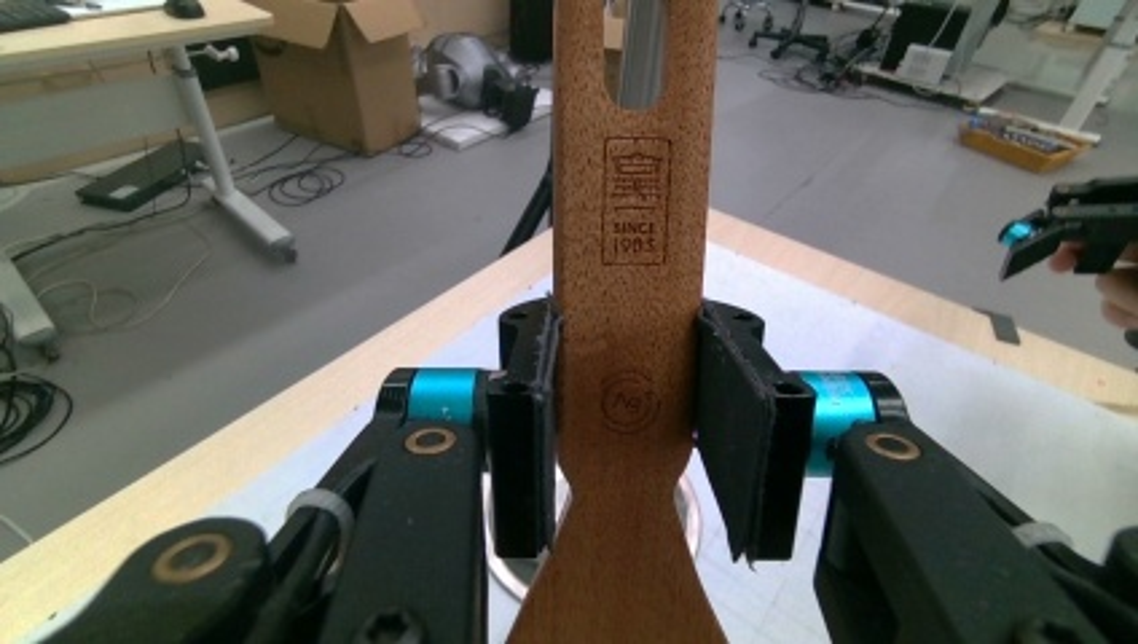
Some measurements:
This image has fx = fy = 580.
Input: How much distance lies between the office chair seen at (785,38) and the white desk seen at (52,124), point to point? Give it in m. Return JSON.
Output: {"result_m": 3.643}
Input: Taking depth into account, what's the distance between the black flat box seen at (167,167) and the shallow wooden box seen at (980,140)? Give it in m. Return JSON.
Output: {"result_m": 3.282}
